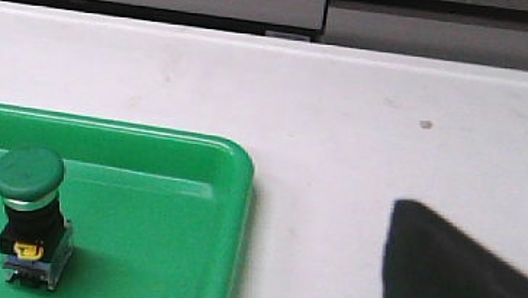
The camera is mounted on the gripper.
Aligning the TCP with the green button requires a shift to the left.
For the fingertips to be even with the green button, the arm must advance 232 millimeters.
